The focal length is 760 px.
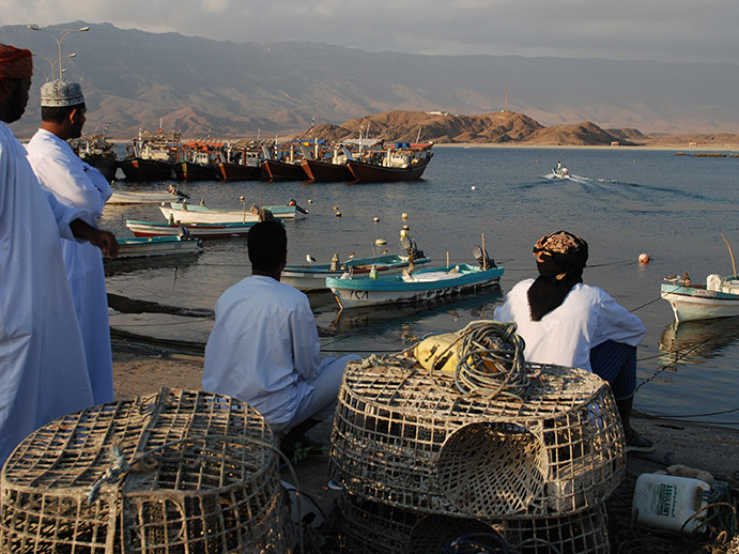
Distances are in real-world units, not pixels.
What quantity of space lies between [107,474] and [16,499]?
29 cm

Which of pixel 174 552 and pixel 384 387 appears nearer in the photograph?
pixel 174 552

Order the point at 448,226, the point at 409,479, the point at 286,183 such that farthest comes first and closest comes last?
the point at 286,183 → the point at 448,226 → the point at 409,479

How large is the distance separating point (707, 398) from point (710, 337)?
12.8 feet

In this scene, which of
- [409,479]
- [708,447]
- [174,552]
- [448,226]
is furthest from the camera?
[448,226]

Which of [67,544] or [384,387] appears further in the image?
[384,387]

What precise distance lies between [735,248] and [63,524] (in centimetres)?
2813

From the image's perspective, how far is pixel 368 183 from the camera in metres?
54.6

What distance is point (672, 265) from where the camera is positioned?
73.5 feet

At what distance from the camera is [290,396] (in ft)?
11.9

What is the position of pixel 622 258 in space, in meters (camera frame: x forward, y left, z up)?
(23.82, -7.93, 0.59)

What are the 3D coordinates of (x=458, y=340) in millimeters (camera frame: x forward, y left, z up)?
(3151, -367, -263)

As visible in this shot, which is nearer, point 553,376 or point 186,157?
point 553,376

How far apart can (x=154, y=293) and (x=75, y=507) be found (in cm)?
1436

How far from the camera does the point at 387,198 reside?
44.1 meters

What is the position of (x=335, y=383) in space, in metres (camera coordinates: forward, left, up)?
(3.89, 0.17, -0.54)

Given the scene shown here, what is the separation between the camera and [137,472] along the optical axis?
2059 millimetres

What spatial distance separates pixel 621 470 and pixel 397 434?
2.85ft

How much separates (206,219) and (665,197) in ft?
111

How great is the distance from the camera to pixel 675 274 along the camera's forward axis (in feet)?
68.4

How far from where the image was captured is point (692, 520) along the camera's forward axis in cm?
315

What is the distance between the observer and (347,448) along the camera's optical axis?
2.93m

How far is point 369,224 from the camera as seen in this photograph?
31791 millimetres
